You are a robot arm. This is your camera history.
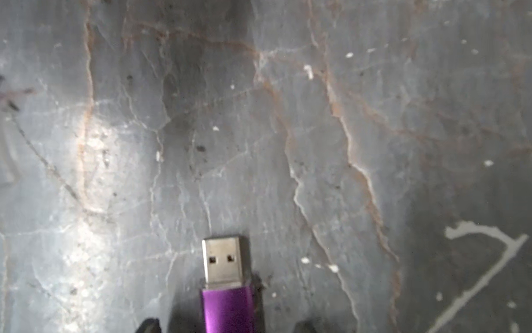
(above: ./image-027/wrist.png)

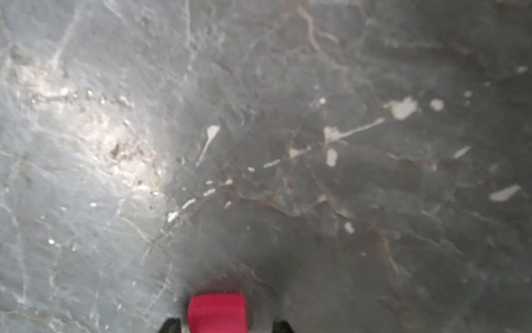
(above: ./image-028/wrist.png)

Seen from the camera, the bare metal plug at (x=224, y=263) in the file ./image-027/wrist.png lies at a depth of 9.6 cm.
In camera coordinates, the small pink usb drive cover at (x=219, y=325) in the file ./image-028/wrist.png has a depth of 9.2 cm.
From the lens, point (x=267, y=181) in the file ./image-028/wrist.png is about 8.5 cm away.
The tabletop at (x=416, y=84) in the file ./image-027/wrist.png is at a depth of 10.6 cm.
